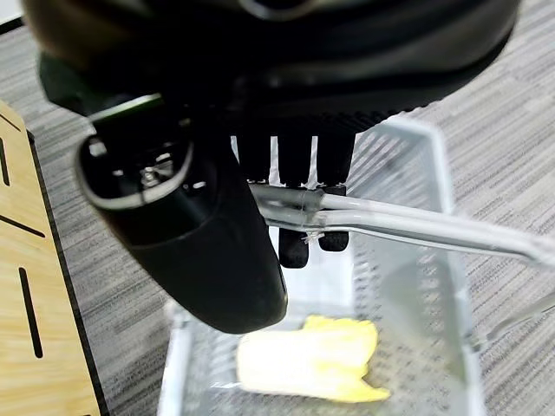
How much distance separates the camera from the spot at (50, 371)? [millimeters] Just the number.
462
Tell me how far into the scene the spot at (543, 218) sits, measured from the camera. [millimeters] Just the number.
689
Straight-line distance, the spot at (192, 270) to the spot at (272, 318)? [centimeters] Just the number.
3.6
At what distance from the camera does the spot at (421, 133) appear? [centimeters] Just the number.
30.3
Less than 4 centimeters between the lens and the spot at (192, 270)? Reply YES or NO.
NO.
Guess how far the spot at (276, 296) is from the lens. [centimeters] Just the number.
8.0
